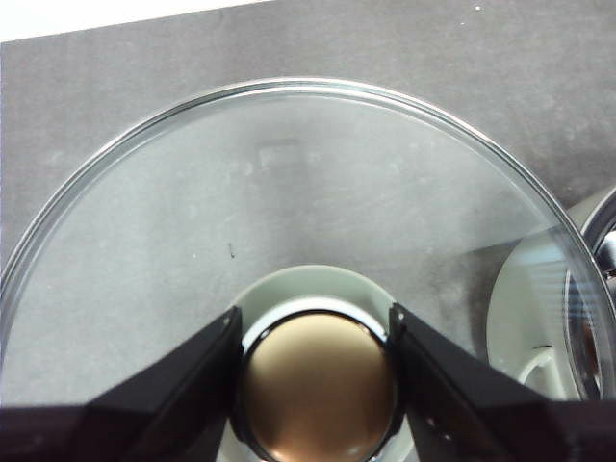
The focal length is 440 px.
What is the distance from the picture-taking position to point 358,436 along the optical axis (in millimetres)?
102

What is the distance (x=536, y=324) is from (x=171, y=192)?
34.0 centimetres

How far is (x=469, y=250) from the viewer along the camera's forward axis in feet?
1.361

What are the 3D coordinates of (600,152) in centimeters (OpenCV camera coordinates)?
(28.9, -8.0, 44.5)

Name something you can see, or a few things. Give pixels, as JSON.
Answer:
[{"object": "glass dome", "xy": [289, 211]}]

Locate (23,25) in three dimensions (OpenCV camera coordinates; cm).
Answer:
(-31.2, -22.1, 46.6)

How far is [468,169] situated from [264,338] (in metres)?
0.382

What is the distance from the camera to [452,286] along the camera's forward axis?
0.404m

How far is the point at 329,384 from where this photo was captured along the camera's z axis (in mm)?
105

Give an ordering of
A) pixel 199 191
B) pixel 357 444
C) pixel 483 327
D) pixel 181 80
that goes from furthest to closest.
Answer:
pixel 181 80 > pixel 199 191 > pixel 483 327 > pixel 357 444

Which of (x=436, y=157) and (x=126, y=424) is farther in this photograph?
(x=436, y=157)

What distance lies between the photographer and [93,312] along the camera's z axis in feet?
1.308

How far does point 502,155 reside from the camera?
0.590 feet

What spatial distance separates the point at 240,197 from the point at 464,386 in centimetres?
37.2

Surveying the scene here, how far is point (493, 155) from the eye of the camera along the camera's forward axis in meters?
0.183

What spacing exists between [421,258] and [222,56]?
310 mm

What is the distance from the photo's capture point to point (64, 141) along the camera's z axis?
1.498ft

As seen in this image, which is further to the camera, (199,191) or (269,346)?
(199,191)
